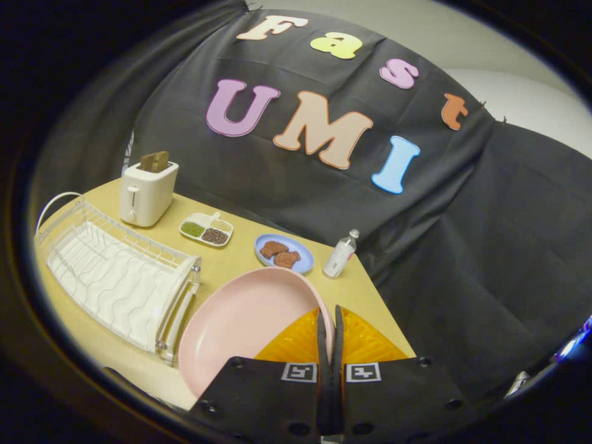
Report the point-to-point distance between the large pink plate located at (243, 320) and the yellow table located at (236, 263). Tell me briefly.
roughly 37.3 cm
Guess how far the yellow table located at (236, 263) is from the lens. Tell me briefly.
Maybe 56.6 cm.
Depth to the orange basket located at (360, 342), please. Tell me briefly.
About 8.4 cm from the camera.
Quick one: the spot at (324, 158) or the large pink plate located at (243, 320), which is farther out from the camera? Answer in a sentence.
The spot at (324, 158) is farther.
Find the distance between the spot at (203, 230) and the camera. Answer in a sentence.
I'd say 61.7 cm.
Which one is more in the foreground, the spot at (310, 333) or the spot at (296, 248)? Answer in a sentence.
The spot at (310, 333) is in front.
